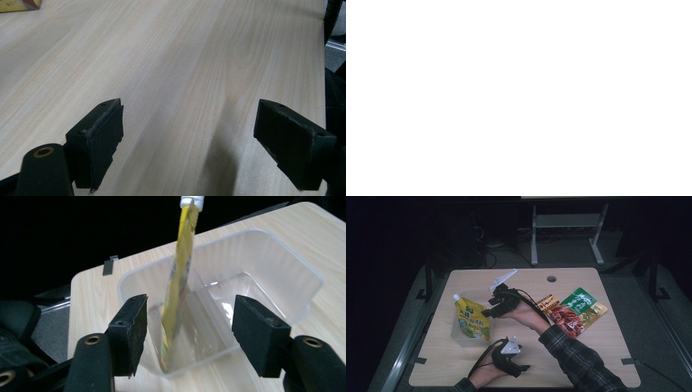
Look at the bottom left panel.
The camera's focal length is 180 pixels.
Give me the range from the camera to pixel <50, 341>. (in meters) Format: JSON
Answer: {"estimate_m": 1.073}
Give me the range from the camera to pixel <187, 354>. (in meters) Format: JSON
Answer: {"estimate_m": 0.271}
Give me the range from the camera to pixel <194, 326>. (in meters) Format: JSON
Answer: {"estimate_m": 0.294}
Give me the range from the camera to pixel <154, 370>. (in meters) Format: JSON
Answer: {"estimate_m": 0.225}
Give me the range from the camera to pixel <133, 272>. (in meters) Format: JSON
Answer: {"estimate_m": 0.267}
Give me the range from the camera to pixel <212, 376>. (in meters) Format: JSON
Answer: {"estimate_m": 0.249}
